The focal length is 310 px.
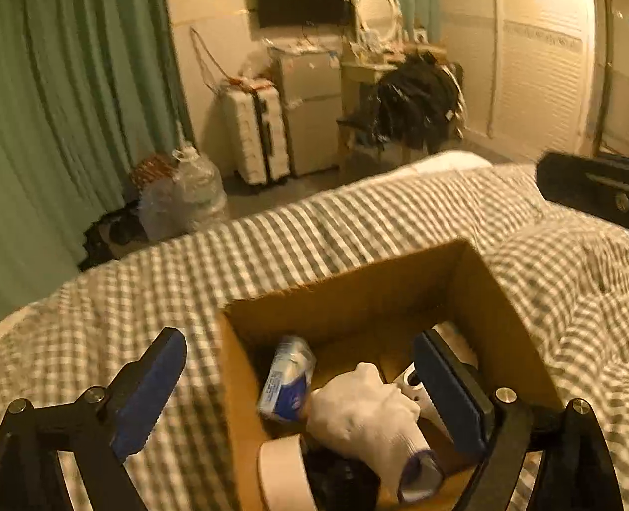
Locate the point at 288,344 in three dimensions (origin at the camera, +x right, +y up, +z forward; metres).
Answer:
(-0.023, -0.078, 0.259)

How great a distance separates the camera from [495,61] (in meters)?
1.805

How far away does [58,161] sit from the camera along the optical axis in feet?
4.465

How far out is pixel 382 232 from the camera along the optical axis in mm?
395

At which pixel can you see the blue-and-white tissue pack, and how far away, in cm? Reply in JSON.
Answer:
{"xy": [286, 380], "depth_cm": 23.9}

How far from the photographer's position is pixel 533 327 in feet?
0.871

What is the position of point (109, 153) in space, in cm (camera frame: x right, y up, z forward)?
(-141.5, 70.2, 168.9)

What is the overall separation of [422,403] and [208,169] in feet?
4.910

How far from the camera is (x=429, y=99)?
1.128m

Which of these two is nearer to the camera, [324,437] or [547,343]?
[324,437]

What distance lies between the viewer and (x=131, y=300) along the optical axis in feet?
1.093

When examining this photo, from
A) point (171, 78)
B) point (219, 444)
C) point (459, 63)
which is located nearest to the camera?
point (219, 444)

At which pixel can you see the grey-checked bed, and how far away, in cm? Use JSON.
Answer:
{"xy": [162, 291], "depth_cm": 34.0}

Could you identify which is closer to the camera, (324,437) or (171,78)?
(324,437)

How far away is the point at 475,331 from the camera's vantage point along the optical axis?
256 millimetres

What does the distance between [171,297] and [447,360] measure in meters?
0.329

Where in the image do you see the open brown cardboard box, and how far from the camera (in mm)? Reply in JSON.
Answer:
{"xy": [485, 276], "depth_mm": 228}

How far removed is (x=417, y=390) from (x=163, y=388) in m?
0.205

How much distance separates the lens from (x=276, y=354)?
0.838ft

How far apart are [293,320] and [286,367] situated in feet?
0.132
